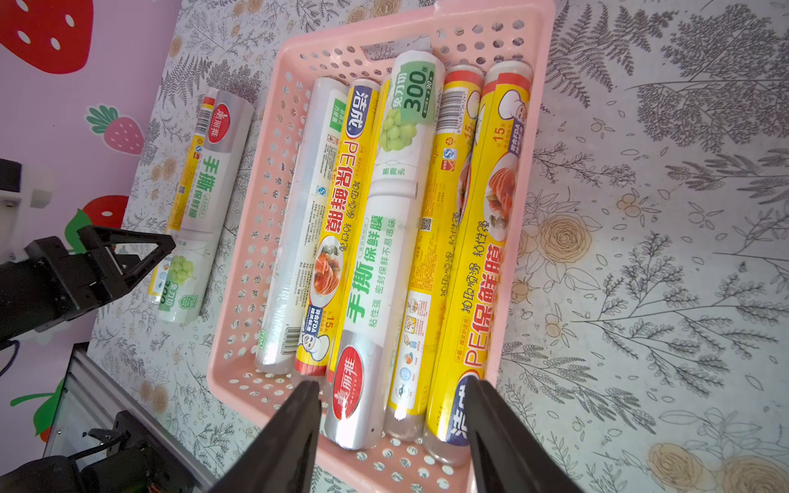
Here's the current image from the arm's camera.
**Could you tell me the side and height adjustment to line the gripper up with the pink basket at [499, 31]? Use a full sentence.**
You point straight at the pink basket at [499, 31] after moving 85 mm right and 129 mm up.

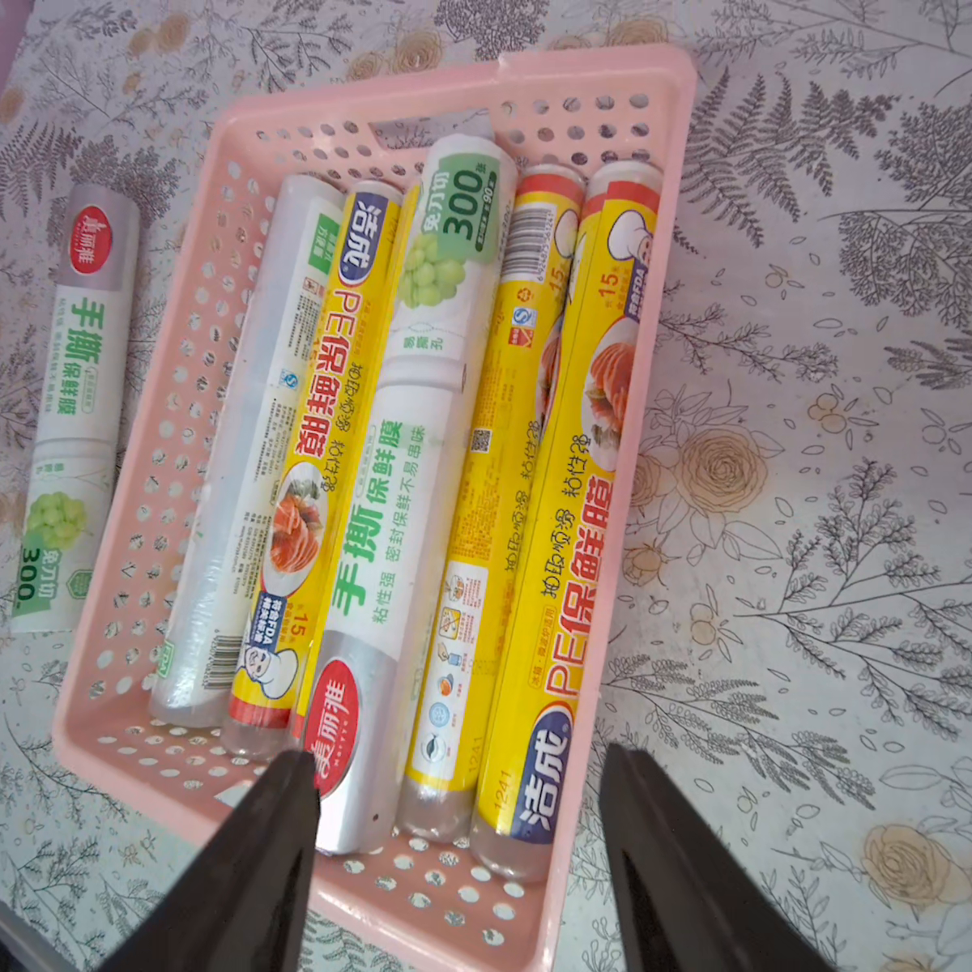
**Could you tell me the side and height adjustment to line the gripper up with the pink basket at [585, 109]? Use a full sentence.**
You point straight at the pink basket at [585, 109] after moving 58 mm right and 117 mm up.

